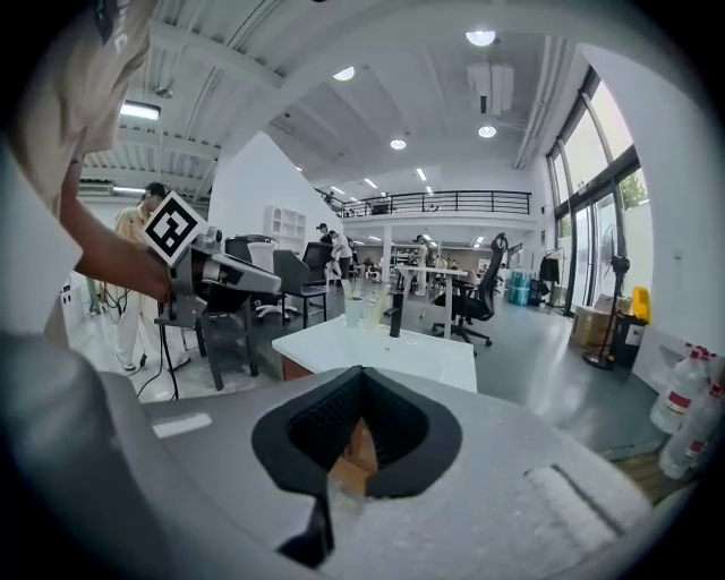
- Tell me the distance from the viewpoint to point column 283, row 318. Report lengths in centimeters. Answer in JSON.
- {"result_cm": 175.9}
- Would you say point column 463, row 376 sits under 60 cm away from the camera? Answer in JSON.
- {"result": true}
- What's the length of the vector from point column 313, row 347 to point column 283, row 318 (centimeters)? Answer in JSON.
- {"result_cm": 142.6}
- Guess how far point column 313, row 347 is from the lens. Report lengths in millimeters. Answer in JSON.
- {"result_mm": 531}
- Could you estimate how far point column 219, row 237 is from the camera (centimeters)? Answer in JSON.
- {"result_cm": 21.1}
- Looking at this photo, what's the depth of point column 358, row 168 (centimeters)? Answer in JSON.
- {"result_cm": 654.8}
